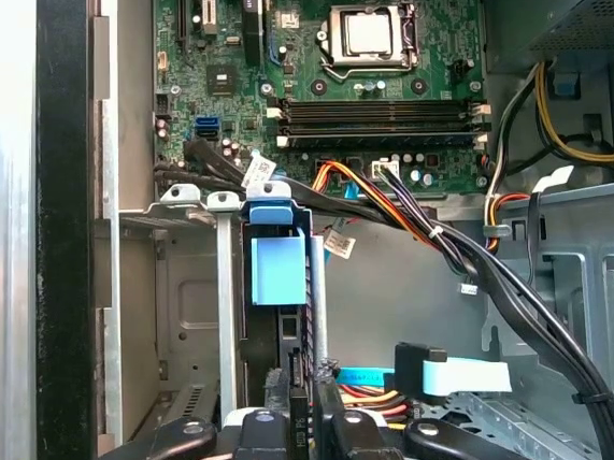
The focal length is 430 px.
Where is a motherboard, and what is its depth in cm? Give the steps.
Position in the image: (302, 61)
Edges: (156, 77), (482, 77)
Span in the image = 482 - 156 = 326 px
True span ≈ 24.3 cm
Depth = focal length · true span / span in the image = 430 · 24.3 / 326 = 32.1 cm
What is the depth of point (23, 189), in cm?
31.6
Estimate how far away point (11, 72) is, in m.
0.320
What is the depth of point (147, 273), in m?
0.290
